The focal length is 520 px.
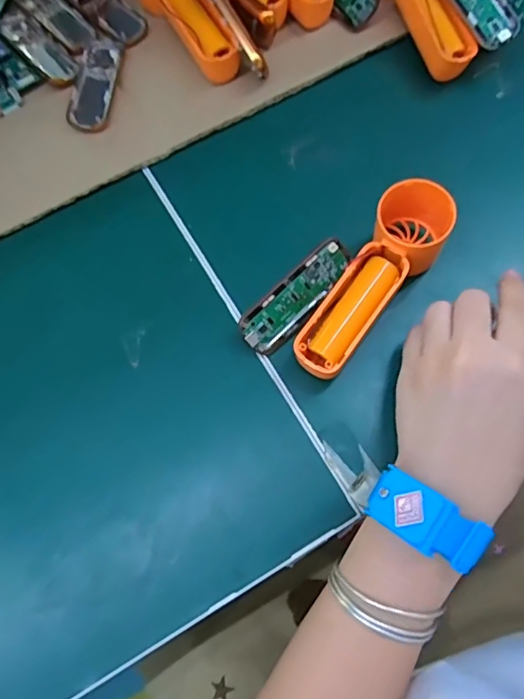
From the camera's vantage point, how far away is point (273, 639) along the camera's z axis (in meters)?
0.404

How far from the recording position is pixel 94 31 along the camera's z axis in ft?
1.310

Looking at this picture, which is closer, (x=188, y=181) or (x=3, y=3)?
(x=188, y=181)

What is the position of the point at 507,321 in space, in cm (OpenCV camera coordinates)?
(12.7, -1.4, 26.9)

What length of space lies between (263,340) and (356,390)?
64mm

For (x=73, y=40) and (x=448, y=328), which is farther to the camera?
(x=73, y=40)

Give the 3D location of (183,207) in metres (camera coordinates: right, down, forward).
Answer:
(-0.054, -0.098, 0.360)

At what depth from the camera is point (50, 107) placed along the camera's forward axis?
0.378 metres

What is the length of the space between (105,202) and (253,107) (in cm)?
12.8

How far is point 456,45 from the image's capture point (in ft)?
1.203

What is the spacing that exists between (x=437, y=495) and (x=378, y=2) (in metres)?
0.352

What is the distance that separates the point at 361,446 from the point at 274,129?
0.232 metres

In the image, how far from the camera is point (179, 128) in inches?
14.71

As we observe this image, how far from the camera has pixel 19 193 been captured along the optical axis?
0.359 metres

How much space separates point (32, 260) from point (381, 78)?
282 millimetres

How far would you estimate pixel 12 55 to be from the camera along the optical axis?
1.273 ft

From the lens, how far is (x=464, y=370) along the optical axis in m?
0.248

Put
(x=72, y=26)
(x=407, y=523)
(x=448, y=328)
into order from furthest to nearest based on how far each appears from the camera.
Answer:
1. (x=72, y=26)
2. (x=448, y=328)
3. (x=407, y=523)

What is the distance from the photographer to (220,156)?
369 millimetres

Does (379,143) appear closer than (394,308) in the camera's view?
No

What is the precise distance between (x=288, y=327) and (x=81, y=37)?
0.283 metres

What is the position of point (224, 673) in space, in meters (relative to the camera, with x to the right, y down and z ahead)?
(-0.028, 0.236, 0.380)

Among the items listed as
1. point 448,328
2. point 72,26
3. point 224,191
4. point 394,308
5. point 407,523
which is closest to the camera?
point 407,523
